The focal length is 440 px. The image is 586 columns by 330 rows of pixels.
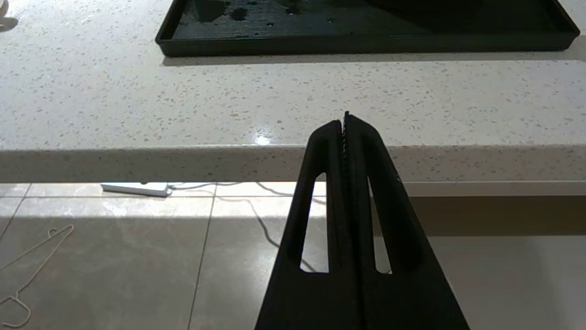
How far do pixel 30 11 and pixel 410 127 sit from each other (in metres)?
0.397

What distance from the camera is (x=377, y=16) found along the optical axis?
38.8 cm

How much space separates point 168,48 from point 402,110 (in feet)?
0.657

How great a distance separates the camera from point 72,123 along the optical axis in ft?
1.086

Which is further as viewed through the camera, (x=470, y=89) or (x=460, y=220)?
(x=460, y=220)

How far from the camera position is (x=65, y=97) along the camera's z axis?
0.352 m

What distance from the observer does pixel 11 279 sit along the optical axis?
117.5 cm

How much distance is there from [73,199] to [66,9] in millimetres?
1055

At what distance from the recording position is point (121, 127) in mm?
325

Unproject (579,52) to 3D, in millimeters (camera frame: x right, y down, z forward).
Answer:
(234, -92, 348)

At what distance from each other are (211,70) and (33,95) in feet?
0.473

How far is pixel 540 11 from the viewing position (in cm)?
37.3

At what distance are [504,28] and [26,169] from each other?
38.8 centimetres

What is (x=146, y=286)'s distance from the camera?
113.0 centimetres

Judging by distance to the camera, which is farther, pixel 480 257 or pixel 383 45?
pixel 480 257

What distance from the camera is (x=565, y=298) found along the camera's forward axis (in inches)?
19.20

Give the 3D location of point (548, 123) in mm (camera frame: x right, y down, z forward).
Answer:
(175, -28, 296)

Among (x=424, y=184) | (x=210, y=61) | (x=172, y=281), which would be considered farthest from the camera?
(x=172, y=281)

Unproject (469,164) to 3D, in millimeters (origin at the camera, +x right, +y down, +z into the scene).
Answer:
(121, 0, 299)

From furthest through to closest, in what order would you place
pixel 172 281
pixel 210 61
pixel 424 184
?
pixel 172 281 > pixel 210 61 > pixel 424 184

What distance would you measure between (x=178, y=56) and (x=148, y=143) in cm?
10.2

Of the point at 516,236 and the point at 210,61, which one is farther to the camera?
the point at 516,236

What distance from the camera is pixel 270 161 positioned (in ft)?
0.998
